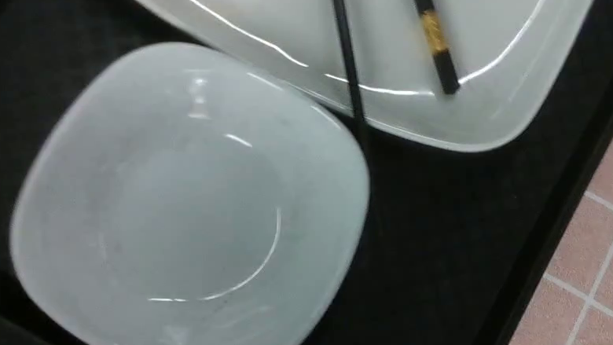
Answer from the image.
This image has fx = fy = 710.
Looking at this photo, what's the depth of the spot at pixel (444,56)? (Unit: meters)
0.336 m, roughly.
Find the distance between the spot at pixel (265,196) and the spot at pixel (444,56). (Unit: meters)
0.108 m or so.
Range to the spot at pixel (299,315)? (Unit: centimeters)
It's roughly 29.1 cm from the lens.
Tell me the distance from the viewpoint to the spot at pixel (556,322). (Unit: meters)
That's 0.333 m.
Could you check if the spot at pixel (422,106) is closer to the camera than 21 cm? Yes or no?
No
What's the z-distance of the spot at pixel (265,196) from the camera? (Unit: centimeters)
Close to 31.7 cm.
